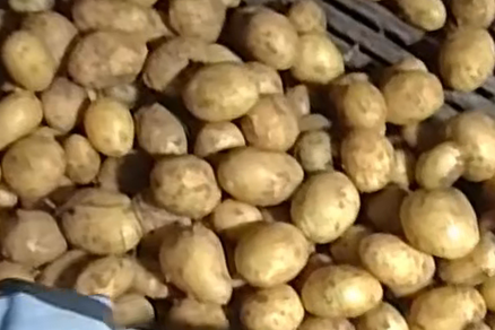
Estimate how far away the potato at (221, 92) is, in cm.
57.9
